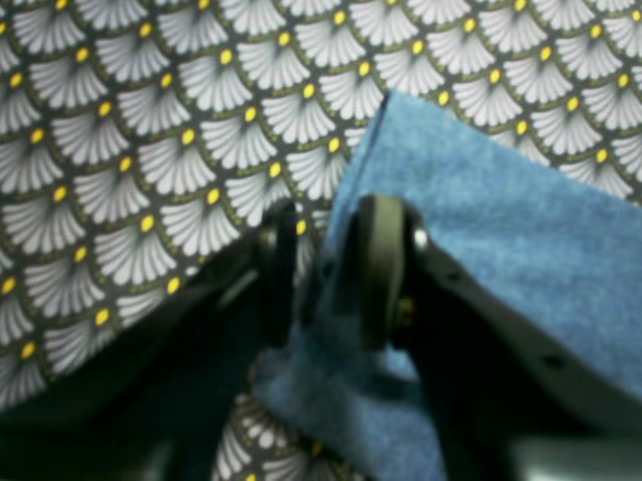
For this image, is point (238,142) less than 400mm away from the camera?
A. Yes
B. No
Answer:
A
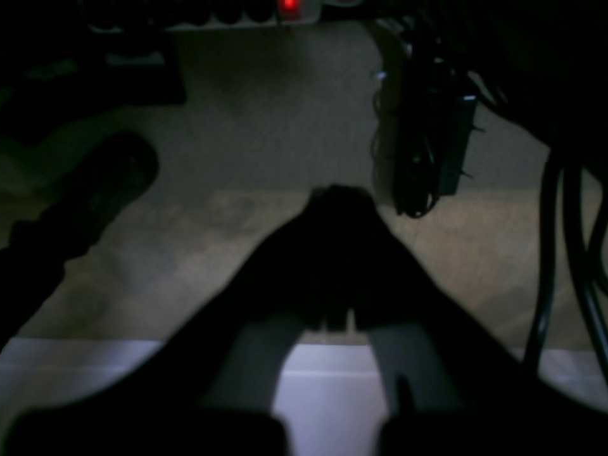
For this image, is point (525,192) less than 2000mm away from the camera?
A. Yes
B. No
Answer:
A
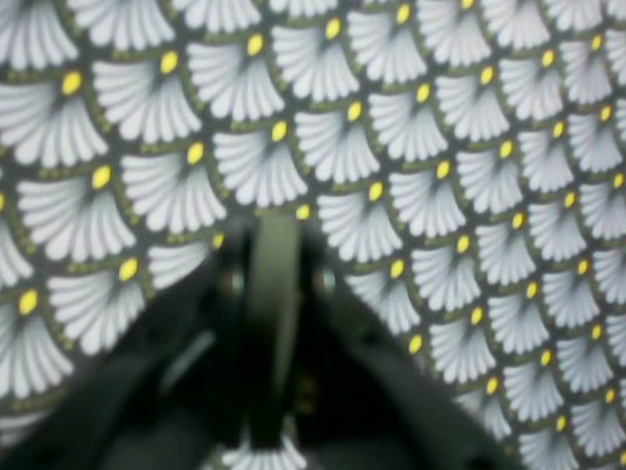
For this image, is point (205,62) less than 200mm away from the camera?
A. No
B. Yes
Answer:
B
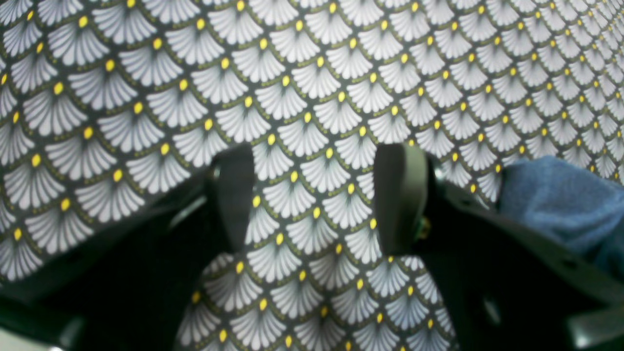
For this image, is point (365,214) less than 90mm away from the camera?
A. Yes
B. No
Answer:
B
